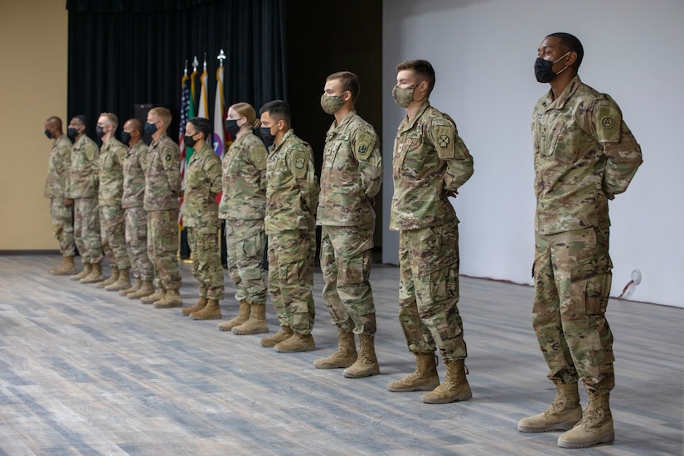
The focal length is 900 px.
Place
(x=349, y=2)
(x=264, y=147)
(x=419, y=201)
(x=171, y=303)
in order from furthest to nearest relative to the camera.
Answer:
(x=349, y=2) → (x=171, y=303) → (x=264, y=147) → (x=419, y=201)

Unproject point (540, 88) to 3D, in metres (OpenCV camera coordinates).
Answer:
(1.80, -1.27, 8.19)

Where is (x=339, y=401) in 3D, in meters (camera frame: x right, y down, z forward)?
(-0.01, 0.77, 4.01)

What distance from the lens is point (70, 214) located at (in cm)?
918

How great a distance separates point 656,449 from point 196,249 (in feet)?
12.4

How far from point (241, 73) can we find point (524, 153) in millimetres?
3664

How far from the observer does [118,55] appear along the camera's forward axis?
1221 cm

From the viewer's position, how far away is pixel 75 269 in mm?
9461

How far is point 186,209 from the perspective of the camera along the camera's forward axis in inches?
247

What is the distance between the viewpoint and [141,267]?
24.3 ft

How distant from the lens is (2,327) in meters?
6.09

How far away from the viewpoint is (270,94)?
9781 millimetres

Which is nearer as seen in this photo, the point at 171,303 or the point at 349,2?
the point at 171,303

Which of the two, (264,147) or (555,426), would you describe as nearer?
(555,426)

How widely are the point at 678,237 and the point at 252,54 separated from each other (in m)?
5.40

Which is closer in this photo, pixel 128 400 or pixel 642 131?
pixel 128 400

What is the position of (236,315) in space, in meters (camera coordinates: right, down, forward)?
(-0.77, 0.64, 6.60)

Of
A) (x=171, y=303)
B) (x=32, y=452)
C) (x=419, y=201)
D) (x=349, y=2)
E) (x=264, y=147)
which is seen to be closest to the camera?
(x=32, y=452)

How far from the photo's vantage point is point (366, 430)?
3514 mm

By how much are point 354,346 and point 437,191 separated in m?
1.28

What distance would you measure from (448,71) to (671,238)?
3.26 m

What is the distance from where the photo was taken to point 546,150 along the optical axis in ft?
11.0

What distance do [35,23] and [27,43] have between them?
0.29m
